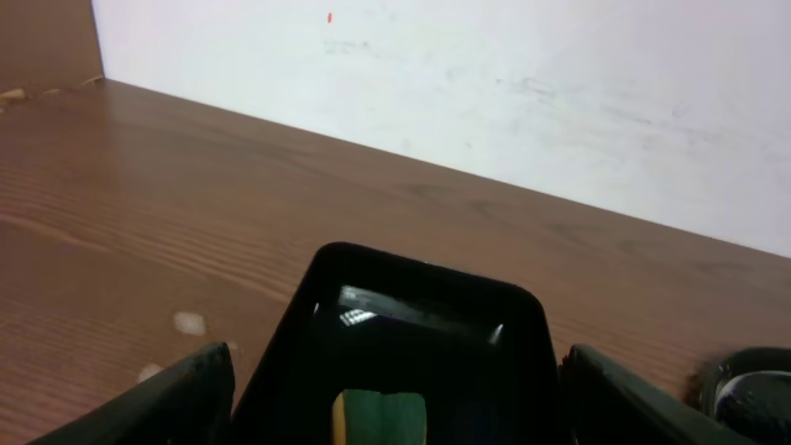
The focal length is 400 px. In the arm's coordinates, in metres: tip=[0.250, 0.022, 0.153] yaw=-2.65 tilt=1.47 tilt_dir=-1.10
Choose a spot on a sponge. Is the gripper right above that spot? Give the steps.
Sponge: pixel (378, 418)
Spot straight below the gripper: below the image
Offset right in the image ≈ 0.022 m
Offset up in the image ≈ 0.073 m
Image right, in the arm's axes = (cos(yaw), sin(yaw)) = (cos(-2.65), sin(-2.65)) = (-0.882, -0.472)
Image up, in the arm's axes = (-sin(yaw), cos(yaw)) = (0.472, -0.882)
Move = offset right × image right + offset up × image up = 0.022 × (-0.882, -0.472) + 0.073 × (0.472, -0.882) = (0.015, -0.075) m
New position = tip + move = (0.250, 0.022) + (0.015, -0.075) = (0.265, -0.053) m
Length of the move = √(0.015² + (-0.075)²) = 0.076 m
Lined up (within 0.02 m)? 0.076 ≥ 0.02, so no
